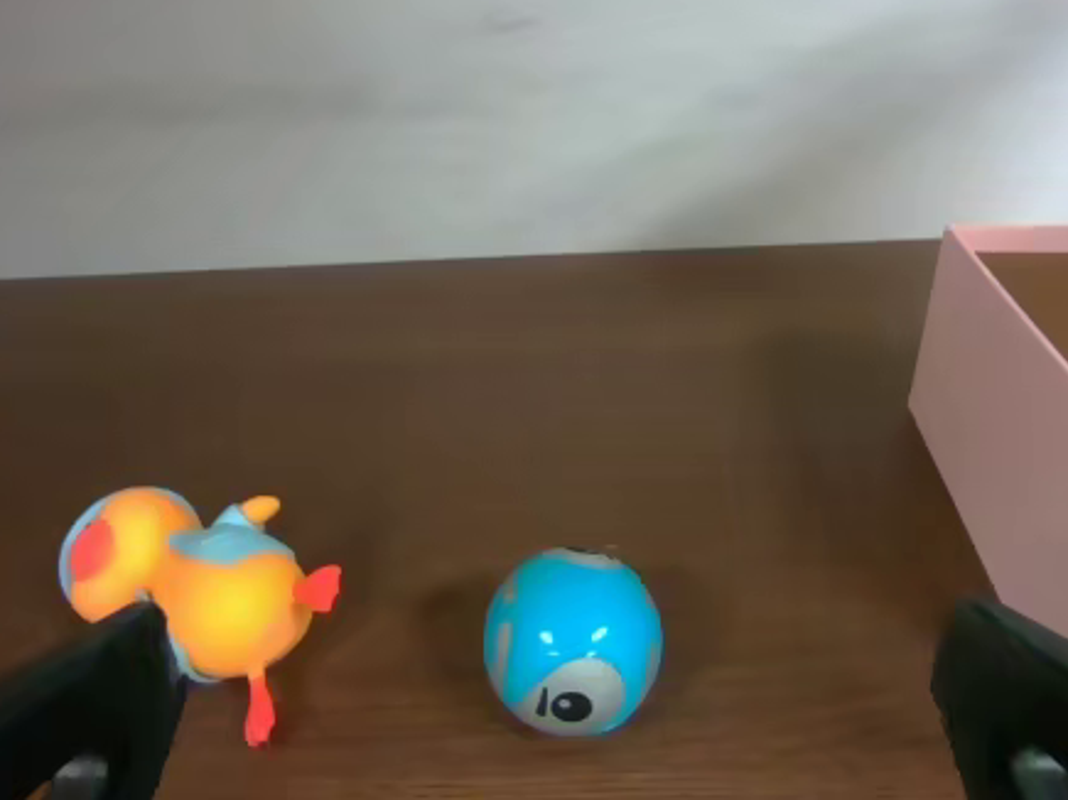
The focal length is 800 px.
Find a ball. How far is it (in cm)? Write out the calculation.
Position in the image: (570, 614)
Endpoints: (573, 550), (573, 734)
Apparent span = 734 - 550 = 184 px
Real span: about 5.6 cm
Distance from the camera = focal length * real span / apparent span = 800 * 5.6 / 184 = 24.3 cm
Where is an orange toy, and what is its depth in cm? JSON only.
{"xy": [222, 577], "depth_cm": 27.3}
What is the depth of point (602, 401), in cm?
44.5
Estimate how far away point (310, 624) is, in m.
0.32
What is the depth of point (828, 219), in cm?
61.1
